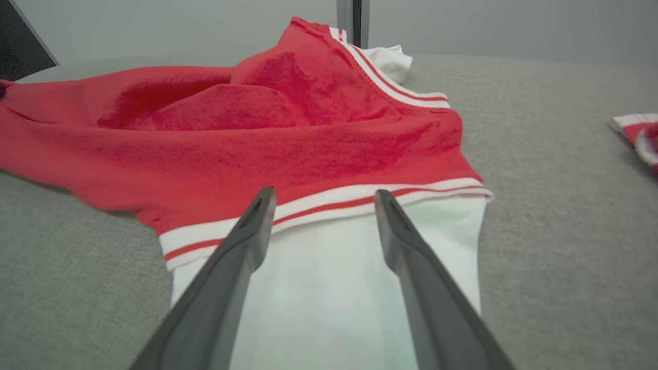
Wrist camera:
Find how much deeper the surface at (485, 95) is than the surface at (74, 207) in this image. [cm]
~5.3 cm
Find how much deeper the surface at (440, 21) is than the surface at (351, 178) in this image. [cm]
~37.3 cm
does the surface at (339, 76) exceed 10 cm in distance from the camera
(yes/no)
yes
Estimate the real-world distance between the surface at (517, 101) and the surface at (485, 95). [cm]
~2.4 cm
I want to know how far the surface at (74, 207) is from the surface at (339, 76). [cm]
~19.6 cm
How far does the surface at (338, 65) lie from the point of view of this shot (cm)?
~19.6 cm
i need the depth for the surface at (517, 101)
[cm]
~19.9 cm
